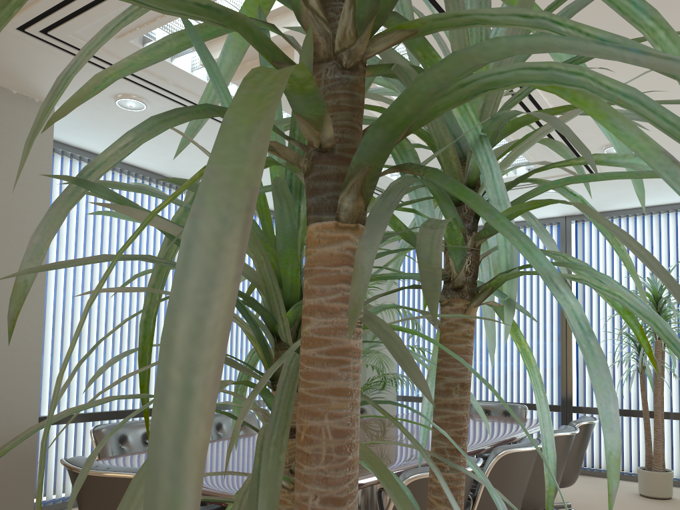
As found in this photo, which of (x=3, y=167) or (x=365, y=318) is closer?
(x=365, y=318)

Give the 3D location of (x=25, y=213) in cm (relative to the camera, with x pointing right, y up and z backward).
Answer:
(-213, 27, -405)

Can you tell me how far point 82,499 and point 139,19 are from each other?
239 centimetres

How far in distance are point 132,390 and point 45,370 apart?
0.88 metres

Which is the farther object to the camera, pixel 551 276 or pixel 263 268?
pixel 263 268

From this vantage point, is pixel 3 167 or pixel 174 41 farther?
pixel 3 167

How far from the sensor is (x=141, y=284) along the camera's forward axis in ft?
18.5

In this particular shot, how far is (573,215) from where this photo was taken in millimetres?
7098

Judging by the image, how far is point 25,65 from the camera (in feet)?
12.2

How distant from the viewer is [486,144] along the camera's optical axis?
0.60 m

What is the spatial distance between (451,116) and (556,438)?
353cm

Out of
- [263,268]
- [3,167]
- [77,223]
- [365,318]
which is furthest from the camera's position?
[77,223]

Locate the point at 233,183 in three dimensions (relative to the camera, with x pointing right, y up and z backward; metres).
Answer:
(-0.04, 0.03, -0.23)

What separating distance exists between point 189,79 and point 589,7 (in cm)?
234

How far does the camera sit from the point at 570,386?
6.78 m

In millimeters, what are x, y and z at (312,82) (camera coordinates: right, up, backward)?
(-17, 106, -378)

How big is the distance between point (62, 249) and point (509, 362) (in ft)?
17.2

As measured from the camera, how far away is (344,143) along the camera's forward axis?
17.8 inches

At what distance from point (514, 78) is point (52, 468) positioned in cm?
534

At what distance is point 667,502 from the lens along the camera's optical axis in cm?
533

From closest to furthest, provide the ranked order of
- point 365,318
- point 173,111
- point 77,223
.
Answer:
point 365,318 < point 173,111 < point 77,223

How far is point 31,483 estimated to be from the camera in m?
3.85

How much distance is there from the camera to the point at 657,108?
36cm
